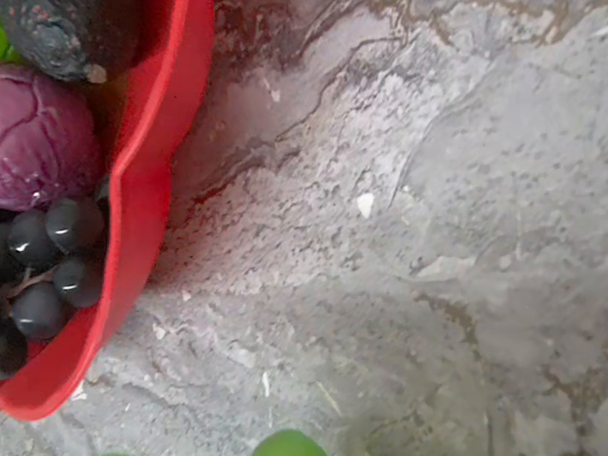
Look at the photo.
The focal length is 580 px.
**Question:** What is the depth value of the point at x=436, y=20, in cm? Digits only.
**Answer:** 14.2

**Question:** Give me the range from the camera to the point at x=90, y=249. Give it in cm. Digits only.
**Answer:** 19.3

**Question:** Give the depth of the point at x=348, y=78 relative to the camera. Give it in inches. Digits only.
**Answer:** 6.2

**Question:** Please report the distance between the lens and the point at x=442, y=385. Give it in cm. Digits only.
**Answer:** 13.3

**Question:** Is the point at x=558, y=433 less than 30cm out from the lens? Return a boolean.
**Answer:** True

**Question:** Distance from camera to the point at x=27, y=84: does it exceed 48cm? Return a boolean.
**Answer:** False

